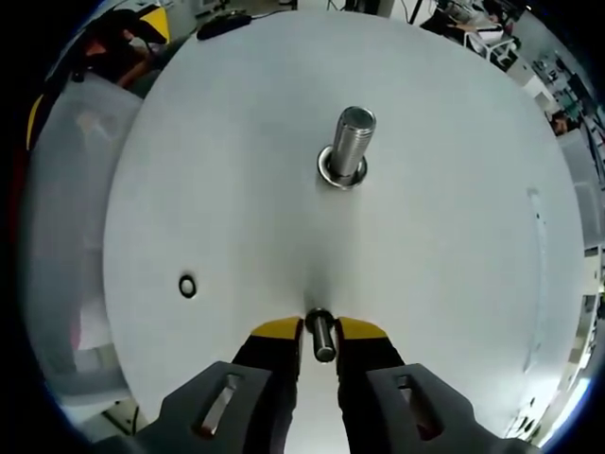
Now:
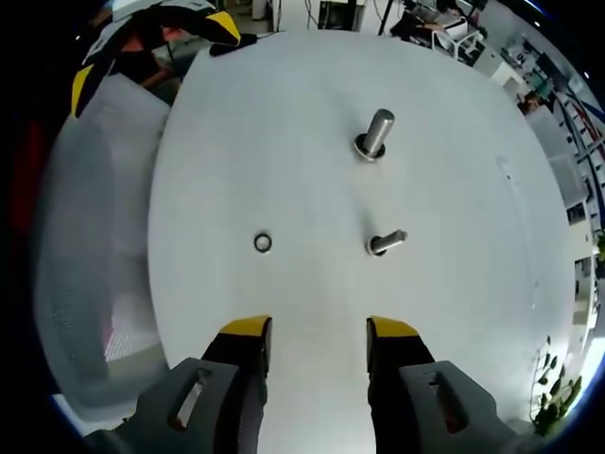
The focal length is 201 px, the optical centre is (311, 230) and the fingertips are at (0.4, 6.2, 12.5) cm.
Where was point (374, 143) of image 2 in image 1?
[347, 164]
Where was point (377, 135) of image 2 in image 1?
[349, 153]
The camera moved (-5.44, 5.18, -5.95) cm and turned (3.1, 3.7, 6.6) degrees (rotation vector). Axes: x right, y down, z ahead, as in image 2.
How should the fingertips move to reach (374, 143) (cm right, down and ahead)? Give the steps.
In image 1: (347, 164)
Lens distortion: too large to triangulate
Depth ≈ 18.3 cm
Right of the camera ≈ 6.5 cm
Down from the camera ≈ -8.9 cm
Offset = (right, down, depth) - fingertips = (6.5, -8.9, 18.3) - (0.4, 6.2, 12.5) = (6.1, -15.1, 5.8) cm
Between the fingers? no
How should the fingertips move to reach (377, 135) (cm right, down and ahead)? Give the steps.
In image 1: (349, 153)
Lens distortion: too large to triangulate
Depth ≈ 17.1 cm
Right of the camera ≈ 6.4 cm
Down from the camera ≈ -9.2 cm
Offset = (right, down, depth) - fingertips = (6.4, -9.2, 17.1) - (0.4, 6.2, 12.5) = (6.0, -15.4, 4.6) cm
Between the fingers? no
